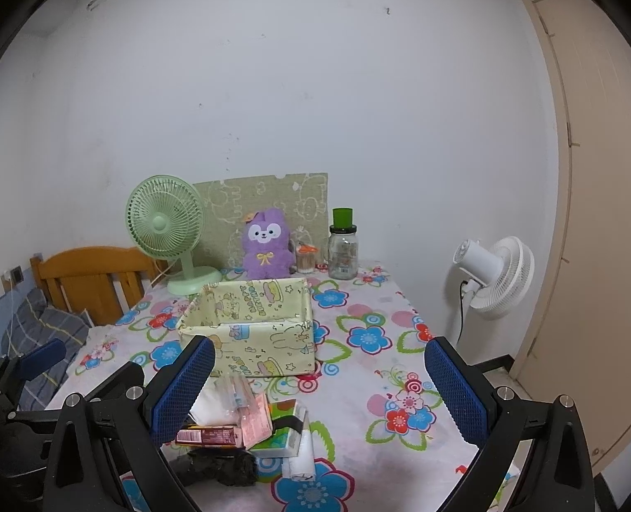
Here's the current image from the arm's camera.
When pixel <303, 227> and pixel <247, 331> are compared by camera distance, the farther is pixel <303, 227>.
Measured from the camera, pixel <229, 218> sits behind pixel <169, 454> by 56.4 centimeters.
